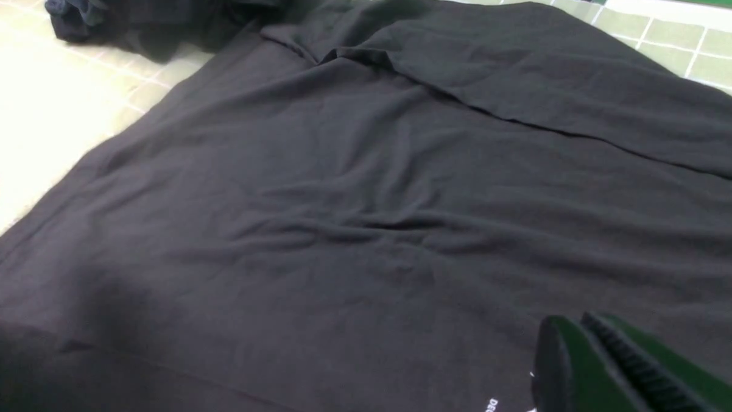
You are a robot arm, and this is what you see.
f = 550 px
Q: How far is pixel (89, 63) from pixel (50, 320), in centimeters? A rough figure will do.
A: It comes to 36 centimeters.
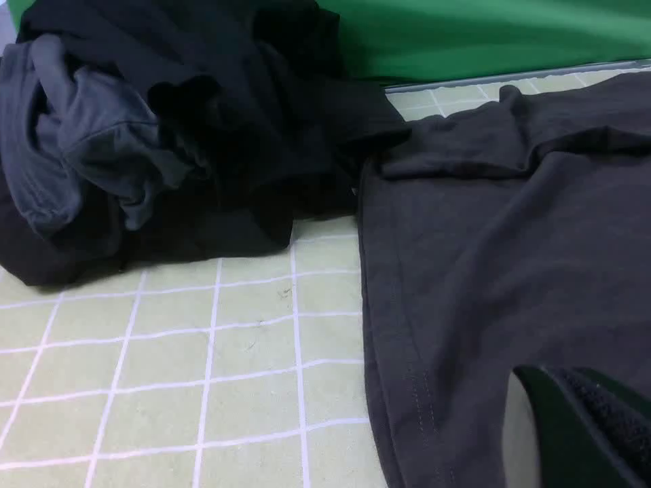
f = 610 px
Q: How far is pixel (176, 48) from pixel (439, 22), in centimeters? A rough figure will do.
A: It comes to 30 centimeters.
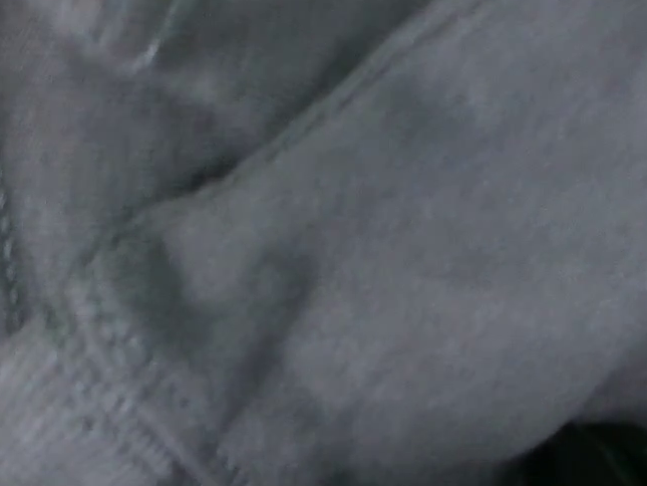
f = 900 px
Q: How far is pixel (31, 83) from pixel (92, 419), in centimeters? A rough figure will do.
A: It comes to 4 centimeters.
